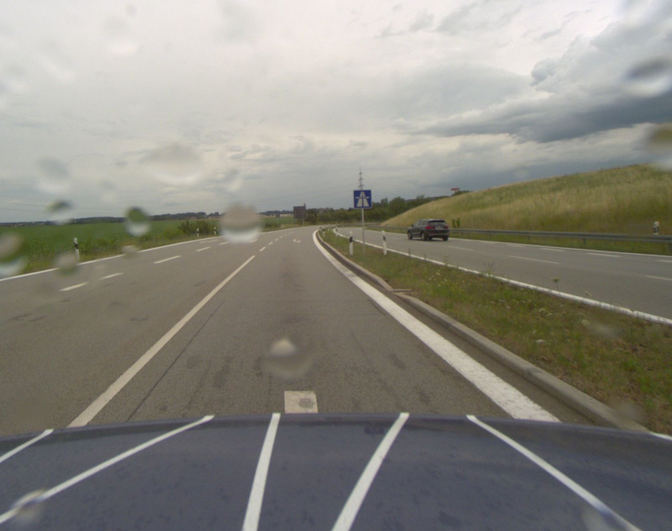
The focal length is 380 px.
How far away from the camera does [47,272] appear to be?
12.7 meters

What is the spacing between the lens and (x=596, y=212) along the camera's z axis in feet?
94.5

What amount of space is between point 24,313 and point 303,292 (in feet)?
18.4

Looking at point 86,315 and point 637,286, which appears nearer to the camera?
point 86,315

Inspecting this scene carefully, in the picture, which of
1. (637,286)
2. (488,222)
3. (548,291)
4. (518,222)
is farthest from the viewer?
(488,222)

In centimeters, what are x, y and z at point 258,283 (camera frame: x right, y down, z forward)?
(-214, 48, 1008)

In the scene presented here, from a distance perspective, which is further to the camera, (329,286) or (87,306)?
(329,286)

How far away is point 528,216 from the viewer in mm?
34612

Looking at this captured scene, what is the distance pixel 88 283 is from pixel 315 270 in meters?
6.81

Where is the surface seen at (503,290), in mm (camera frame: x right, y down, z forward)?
(3270, 464, 8443)

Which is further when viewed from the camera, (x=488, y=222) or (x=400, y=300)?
(x=488, y=222)

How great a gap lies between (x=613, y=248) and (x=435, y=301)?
15652 mm

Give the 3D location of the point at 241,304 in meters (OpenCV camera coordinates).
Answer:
(-1.96, 0.78, 7.54)

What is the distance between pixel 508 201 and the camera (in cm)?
4580

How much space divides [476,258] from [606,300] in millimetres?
8592

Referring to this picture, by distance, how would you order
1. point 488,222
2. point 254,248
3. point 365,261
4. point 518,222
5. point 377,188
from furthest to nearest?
1. point 488,222
2. point 518,222
3. point 254,248
4. point 377,188
5. point 365,261

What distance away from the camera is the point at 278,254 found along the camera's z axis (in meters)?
18.6

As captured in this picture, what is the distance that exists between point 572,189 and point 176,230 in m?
40.4

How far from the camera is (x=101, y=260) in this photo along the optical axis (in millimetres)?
16177

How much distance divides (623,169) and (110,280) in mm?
53504

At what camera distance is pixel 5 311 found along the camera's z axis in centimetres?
654

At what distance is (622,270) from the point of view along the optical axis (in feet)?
42.7

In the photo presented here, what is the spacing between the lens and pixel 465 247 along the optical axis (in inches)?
907
